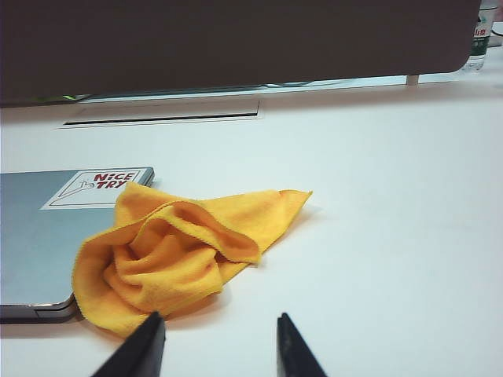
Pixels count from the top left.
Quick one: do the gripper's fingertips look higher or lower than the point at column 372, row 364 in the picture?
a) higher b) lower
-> a)
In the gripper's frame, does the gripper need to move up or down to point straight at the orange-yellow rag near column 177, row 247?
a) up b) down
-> b)
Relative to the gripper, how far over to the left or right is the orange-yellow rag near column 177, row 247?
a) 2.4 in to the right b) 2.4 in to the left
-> b)
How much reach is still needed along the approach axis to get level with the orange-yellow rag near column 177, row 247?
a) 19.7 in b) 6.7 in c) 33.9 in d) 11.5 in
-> b)
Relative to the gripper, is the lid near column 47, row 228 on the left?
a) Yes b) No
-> a)
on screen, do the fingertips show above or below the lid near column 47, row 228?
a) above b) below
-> b)
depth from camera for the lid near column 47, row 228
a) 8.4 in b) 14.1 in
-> b)
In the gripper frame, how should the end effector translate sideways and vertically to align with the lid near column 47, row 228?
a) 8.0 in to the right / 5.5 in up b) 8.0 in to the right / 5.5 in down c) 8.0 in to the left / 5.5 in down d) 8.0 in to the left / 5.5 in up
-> c)
